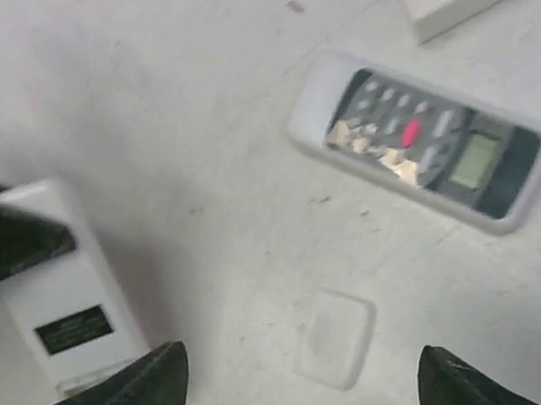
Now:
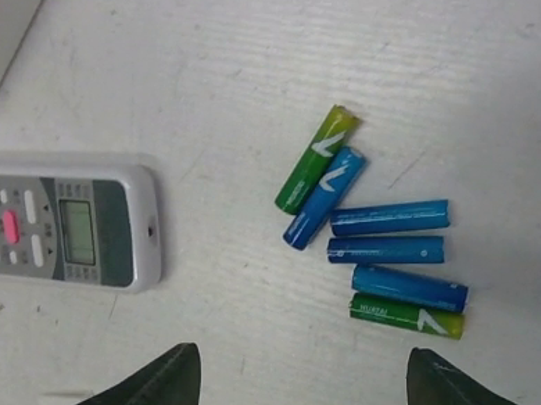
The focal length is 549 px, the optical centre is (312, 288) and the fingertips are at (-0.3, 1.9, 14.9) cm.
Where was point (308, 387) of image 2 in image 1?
out of view
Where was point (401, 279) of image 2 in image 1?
out of view
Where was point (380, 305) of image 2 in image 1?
out of view
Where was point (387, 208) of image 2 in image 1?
out of view
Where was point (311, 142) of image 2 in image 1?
out of view
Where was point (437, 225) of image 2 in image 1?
out of view
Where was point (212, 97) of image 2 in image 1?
out of view
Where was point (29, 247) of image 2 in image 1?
[419, 154]
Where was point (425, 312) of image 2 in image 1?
out of view
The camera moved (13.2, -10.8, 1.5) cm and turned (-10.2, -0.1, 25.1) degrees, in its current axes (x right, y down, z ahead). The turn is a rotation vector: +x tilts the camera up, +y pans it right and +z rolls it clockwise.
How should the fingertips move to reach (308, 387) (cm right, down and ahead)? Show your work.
Match in image 1: out of view, so can't triangulate
Depth by eye ≈ 23.7 cm
Right of the camera = (x - centre x) · depth / focal length = (308 - 312) · 23.7 / 549 = -0.2 cm
Down from the camera = (y - centre y) · depth / focal length = (387 - 288) · 23.7 / 549 = 4.3 cm
Offset = (right, down, depth) - fingertips = (-0.2, 4.3, 23.7) - (-0.3, 1.9, 14.9) = (0.1, 2.4, 8.8) cm
If I closed now, would that point be between the fingertips? no
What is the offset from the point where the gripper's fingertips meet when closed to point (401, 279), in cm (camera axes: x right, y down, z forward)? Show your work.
Match in image 1: out of view, so can't triangulate
Depth by eye ≈ 20.3 cm
Right of the camera = (x - centre x) · depth / focal length = (401 - 312) · 20.3 / 549 = 3.3 cm
Down from the camera = (y - centre y) · depth / focal length = (279 - 288) · 20.3 / 549 = -0.3 cm
Offset = (right, down, depth) - fingertips = (3.3, -0.3, 20.3) - (-0.3, 1.9, 14.9) = (3.6, -2.2, 5.4) cm
If I closed now, would that point be between the fingertips? no
